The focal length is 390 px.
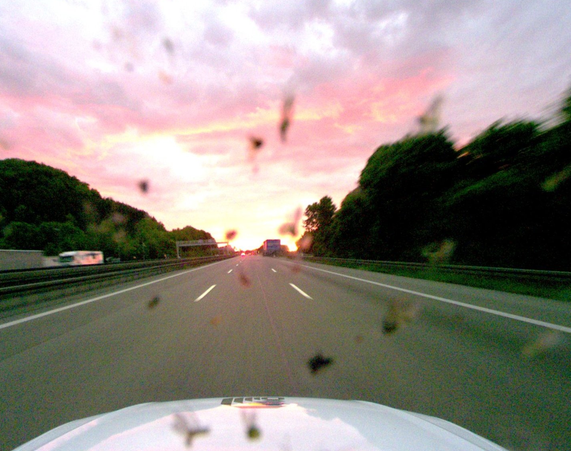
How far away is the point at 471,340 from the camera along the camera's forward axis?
6.83 m

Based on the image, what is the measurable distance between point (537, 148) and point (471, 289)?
5875mm

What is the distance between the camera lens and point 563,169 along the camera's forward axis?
1762cm

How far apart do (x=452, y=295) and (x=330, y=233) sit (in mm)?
55148

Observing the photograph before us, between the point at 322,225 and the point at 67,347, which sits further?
the point at 322,225

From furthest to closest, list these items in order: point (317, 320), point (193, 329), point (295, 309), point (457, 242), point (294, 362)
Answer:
point (457, 242)
point (295, 309)
point (317, 320)
point (193, 329)
point (294, 362)

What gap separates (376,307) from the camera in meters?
10.9

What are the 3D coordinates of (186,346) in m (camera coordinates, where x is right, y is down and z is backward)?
(-1.70, 2.05, -6.38)

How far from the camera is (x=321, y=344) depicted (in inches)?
257

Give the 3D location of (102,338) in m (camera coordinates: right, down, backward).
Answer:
(-3.56, 2.17, -7.10)

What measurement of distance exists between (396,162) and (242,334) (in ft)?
97.1

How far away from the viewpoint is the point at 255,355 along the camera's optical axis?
581 centimetres

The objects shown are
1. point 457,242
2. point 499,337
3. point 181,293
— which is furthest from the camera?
point 457,242

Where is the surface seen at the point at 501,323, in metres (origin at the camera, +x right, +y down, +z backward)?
(4.33, 1.99, -8.25)

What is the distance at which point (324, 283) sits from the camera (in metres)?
19.2

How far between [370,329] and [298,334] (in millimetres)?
1493

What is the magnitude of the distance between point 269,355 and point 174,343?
75.6 inches

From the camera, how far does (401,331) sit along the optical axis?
25.1ft

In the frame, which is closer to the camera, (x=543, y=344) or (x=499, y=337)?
(x=543, y=344)

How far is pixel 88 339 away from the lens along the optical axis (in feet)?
23.2

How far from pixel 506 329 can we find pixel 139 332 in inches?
281

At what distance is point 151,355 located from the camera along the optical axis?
5.77m

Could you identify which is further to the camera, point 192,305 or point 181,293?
point 181,293
